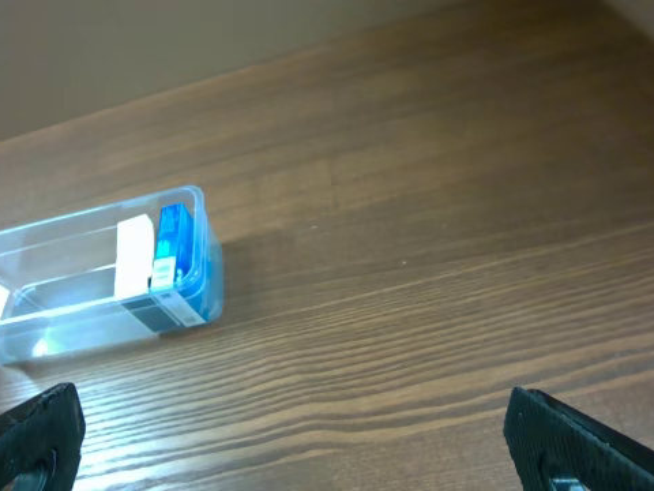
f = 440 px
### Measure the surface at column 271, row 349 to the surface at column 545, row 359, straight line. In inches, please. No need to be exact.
10

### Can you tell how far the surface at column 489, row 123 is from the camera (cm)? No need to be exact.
60

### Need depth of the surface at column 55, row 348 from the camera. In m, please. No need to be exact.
0.50

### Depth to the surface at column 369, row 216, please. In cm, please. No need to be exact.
54

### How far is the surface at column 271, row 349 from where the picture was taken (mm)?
463

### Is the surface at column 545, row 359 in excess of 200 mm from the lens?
yep

